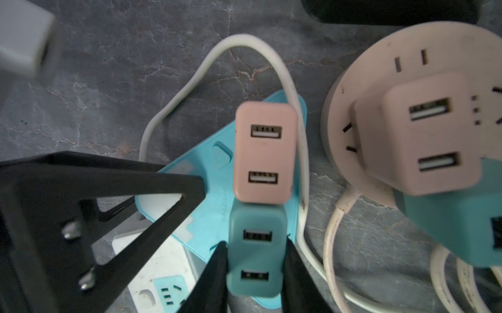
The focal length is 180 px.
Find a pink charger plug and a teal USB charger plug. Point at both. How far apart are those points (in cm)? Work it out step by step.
Pink charger plug: at (264, 155), depth ~ 7.7 cm
Teal USB charger plug: at (255, 235), depth ~ 7.9 cm
Gap in the image plane ~ 3.4 cm
Depth gap = 7.9 - 7.7 = 0.2 cm
Total distance = sqrt(gap in the image plane**2 + depth gap**2) = sqrt(3.4**2 + 0.2**2) = 3.4 cm
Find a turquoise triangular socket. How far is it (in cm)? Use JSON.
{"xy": [206, 213], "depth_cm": 12.5}
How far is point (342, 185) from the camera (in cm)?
14.2
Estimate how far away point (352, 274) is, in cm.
14.9
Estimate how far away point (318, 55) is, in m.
0.134
